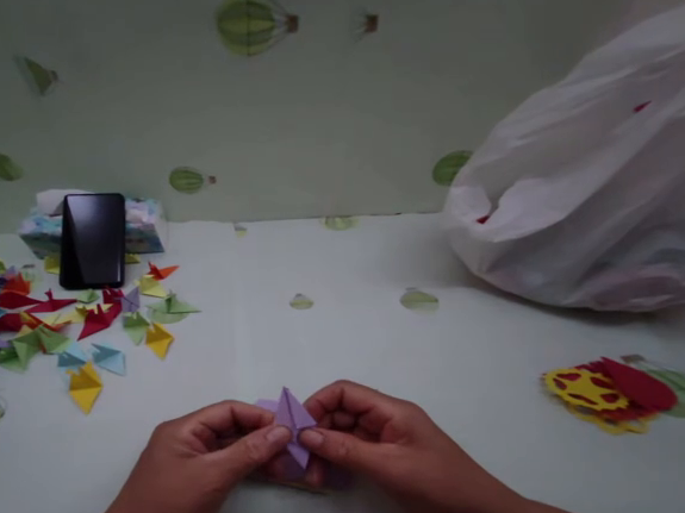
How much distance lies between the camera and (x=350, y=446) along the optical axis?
0.186 m

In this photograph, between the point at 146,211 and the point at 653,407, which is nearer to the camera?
the point at 653,407

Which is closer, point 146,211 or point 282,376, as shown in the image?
point 282,376

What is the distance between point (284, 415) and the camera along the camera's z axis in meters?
0.204

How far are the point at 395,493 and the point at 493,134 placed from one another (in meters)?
0.440

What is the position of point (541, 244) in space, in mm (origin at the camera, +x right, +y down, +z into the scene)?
(198, -9, 451)

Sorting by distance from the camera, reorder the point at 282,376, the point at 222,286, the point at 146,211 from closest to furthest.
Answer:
the point at 282,376, the point at 222,286, the point at 146,211

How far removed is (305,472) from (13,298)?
1.370 feet

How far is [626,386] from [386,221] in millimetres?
411

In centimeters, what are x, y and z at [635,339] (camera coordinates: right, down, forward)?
(28.8, 11.5, 42.9)

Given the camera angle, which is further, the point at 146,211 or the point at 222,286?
the point at 146,211

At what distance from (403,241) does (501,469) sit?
0.400 metres

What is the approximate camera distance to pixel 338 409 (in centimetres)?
22.3

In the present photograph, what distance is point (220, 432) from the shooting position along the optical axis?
19.9 centimetres

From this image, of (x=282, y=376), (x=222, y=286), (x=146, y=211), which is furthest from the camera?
(x=146, y=211)

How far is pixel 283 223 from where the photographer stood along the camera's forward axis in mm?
612

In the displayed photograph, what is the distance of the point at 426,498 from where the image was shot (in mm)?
164

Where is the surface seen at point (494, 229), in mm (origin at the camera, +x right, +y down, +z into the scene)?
(139, -29, 416)

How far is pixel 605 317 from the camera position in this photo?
0.464 meters

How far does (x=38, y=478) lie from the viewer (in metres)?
0.184

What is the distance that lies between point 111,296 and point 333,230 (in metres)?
0.350

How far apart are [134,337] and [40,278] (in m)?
0.208

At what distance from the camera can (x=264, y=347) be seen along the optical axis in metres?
0.353
